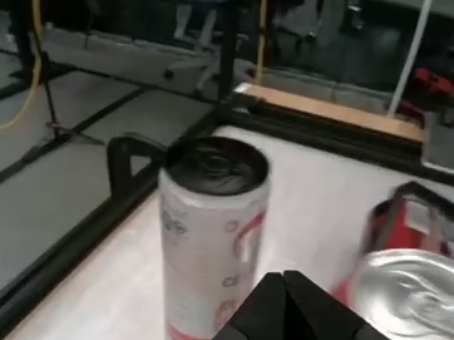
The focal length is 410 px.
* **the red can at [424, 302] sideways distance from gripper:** 48 mm to the right.
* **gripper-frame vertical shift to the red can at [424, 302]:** 13 mm down.
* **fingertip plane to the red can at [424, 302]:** 14 mm.
